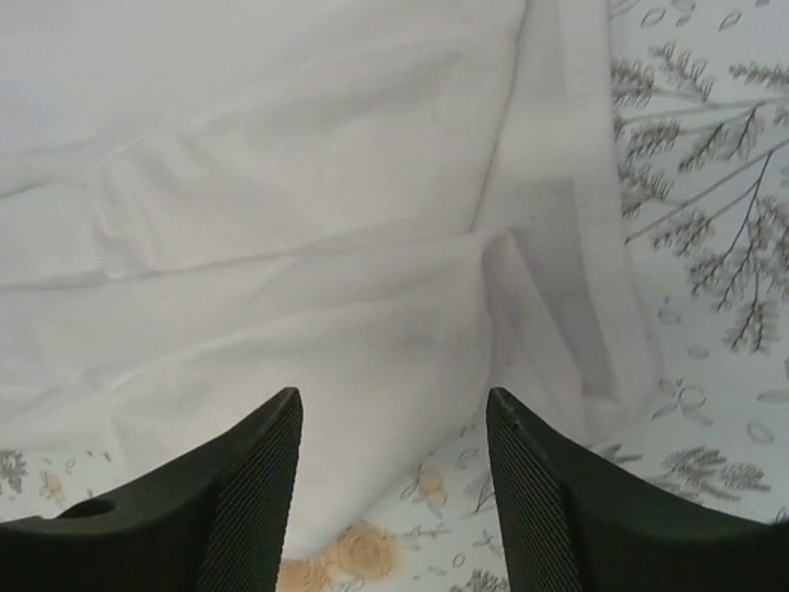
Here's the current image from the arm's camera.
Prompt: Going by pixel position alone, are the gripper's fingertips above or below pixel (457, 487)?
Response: above

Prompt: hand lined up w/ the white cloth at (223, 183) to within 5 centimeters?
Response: nope

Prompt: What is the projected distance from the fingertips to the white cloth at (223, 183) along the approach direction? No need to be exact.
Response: 12 centimeters

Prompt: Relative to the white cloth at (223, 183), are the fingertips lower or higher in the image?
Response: lower

